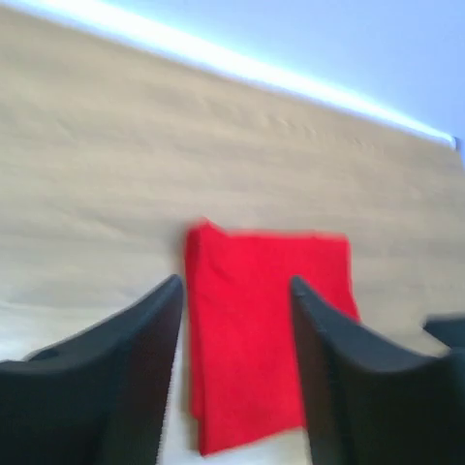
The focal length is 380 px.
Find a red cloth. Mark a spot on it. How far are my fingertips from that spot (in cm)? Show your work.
Where the fingertips would meet: at (234, 285), depth ≈ 14.9 cm
Red cloth: at (246, 396), depth ≈ 37.5 cm
Forward = object depth - fingertip depth = 37.5 - 14.9 = 22.6 cm
Right of the fingertips ≈ 0.2 cm
Down from the fingertips ≈ 14.0 cm
Straight-line distance = sqrt(forward^2 + right^2 + down^2) = sqrt(22.6^2 + 0.2^2 + 14.0^2) = 26.6 cm
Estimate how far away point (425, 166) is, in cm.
71.1
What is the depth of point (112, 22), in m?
0.444
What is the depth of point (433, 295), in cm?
59.3
